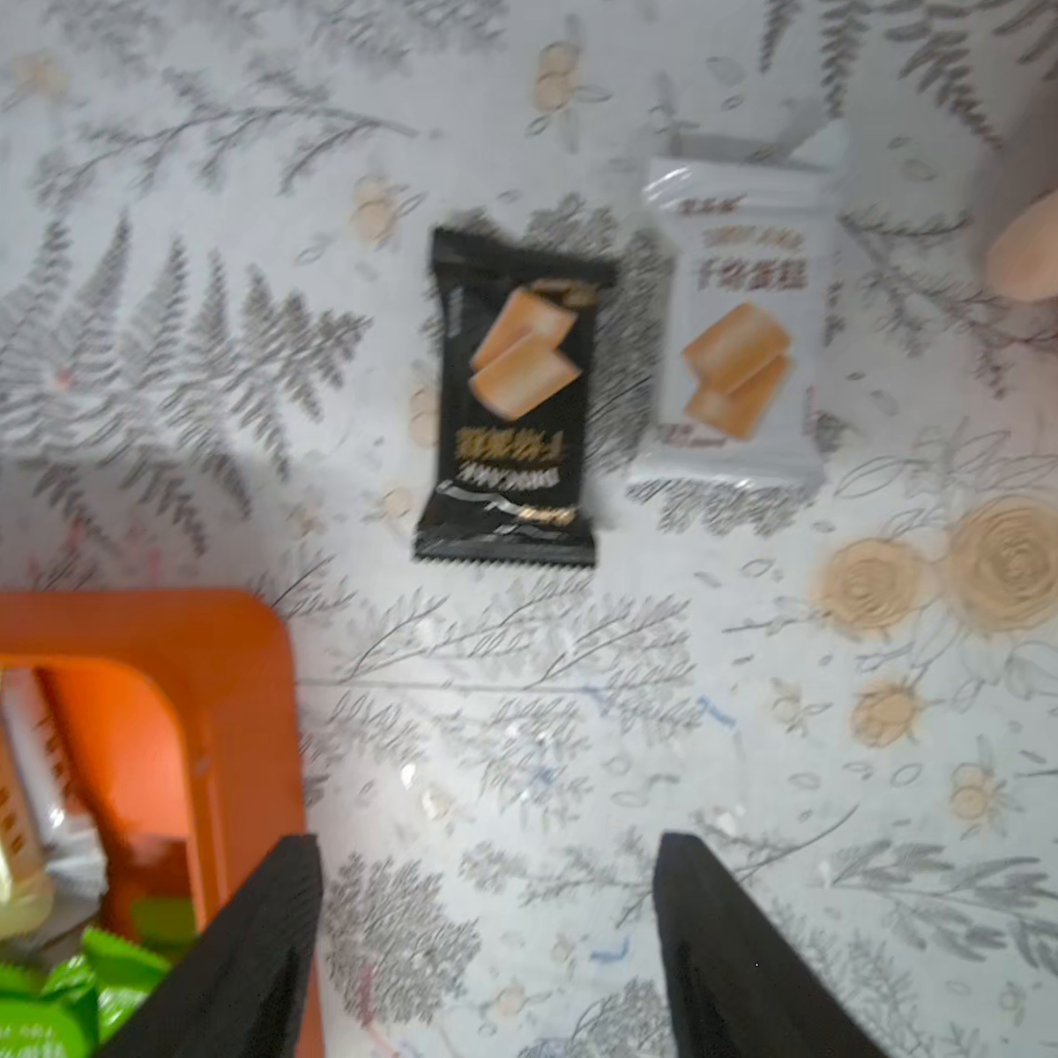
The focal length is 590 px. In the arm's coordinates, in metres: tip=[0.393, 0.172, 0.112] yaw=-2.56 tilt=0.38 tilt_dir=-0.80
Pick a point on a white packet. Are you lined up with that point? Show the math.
White packet: at (745, 218)
Spot straight below the gripper: (512, 671)
Offset right in the image ≈ 0.059 m
Offset up in the image ≈ 0.121 m
Image right, in the arm's axes = (cos(yaw), sin(yaw)) = (cos(-2.56), sin(-2.56)) = (-0.836, -0.549)
Image up, in the arm's axes = (-sin(yaw), cos(yaw)) = (0.549, -0.836)
Move = offset right · image right + offset up · image up = 0.059 · (-0.836, -0.549) + 0.121 · (0.549, -0.836) = (0.017, -0.134) m
New position = tip + move = (0.393, 0.172) + (0.017, -0.134) = (0.410, 0.038) m
Length of the move = √(0.017² + (-0.134)²) = 0.135 m
Lined up (within 0.02 m)? 0.135 ≥ 0.02, so no
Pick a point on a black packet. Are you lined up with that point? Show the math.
Black packet: at (504, 501)
Spot straight below the gripper: (512, 671)
Offset right in the image ≈ -0.002 m
Offset up in the image ≈ 0.052 m
Image right, in the arm's axes = (cos(yaw), sin(yaw)) = (cos(-2.56), sin(-2.56)) = (-0.836, -0.549)
Image up, in the arm's axes = (-sin(yaw), cos(yaw)) = (0.549, -0.836)
Move = offset right · image right + offset up · image up = -0.002 · (-0.836, -0.549) + 0.052 · (0.549, -0.836) = (0.030, -0.042) m
New position = tip + move = (0.393, 0.172) + (0.030, -0.042) = (0.423, 0.130) m
Length of the move = √(0.030² + (-0.042)²) = 0.052 m
Lined up (within 0.02 m)? 0.052 ≥ 0.02, so no
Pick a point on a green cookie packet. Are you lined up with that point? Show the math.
Green cookie packet: at (104, 982)
Spot straight below the gripper: (512, 671)
Offset right in the image ≈ -0.125 m
Offset up in the image ≈ -0.090 m
Image right, in the arm's axes = (cos(yaw), sin(yaw)) = (cos(-2.56), sin(-2.56)) = (-0.836, -0.549)
Image up, in the arm's axes = (-sin(yaw), cos(yaw)) = (0.549, -0.836)
Move = offset right · image right + offset up · image up = -0.125 · (-0.836, -0.549) + (-0.090) · (0.549, -0.836) = (0.055, 0.144) m
New position = tip + move = (0.393, 0.172) + (0.055, 0.144) = (0.448, 0.316) m
Length of the move = √(0.055² + 0.144²) = 0.154 m
Lined up (within 0.02 m)? 0.154 ≥ 0.02, so no
